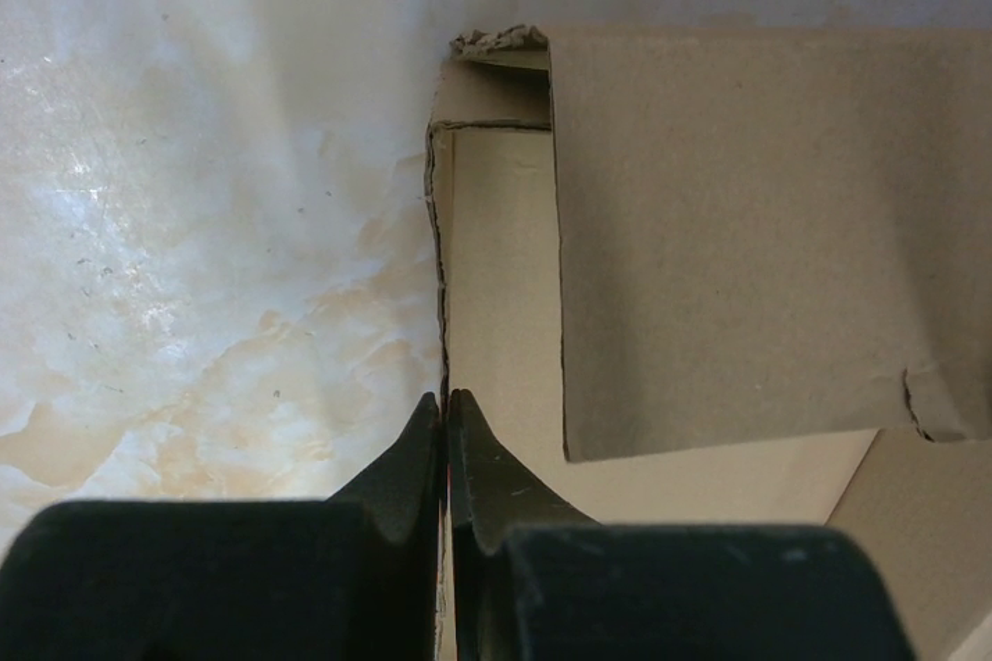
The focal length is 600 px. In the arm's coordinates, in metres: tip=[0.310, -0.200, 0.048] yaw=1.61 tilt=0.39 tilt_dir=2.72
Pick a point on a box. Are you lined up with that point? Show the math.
Box: pixel (727, 199)
Spot straight below the gripper: (427, 334)
Error right in the picture ≈ 0.033 m
Error up in the picture ≈ 0.064 m
Picture right, in the arm's axes = (cos(yaw), sin(yaw)) = (cos(1.61), sin(1.61)) = (-0.039, 0.999)
Picture up, in the arm's axes = (-sin(yaw), cos(yaw)) = (-0.999, -0.039)
Move = error right × picture right + error up × picture up = 0.033 × (-0.039, 0.999) + 0.064 × (-0.999, -0.039) = (-0.065, 0.030) m
New position = tip + move = (0.310, -0.200) + (-0.065, 0.030) = (0.245, -0.170) m
Distance to move = √((-0.065)² + 0.030²) = 0.072 m
Lined up (within 0.02 m)? 0.072 ≥ 0.02, so no
